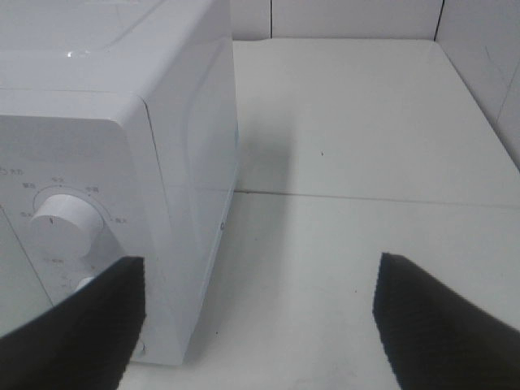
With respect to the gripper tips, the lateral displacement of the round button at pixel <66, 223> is 10.6 cm to the left.
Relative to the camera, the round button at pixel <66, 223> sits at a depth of 22.9 cm.
